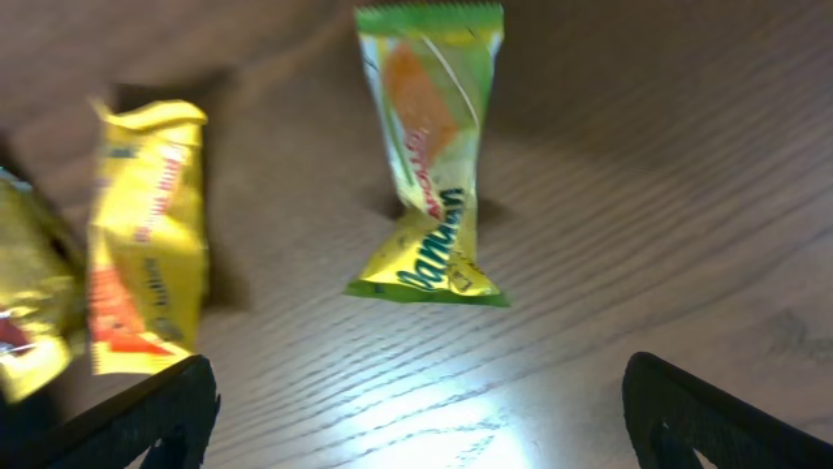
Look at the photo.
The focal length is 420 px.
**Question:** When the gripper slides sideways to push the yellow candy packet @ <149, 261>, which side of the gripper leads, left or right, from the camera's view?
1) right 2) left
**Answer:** 2)

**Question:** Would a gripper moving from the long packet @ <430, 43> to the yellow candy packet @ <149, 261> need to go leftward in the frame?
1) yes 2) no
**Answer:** 1)

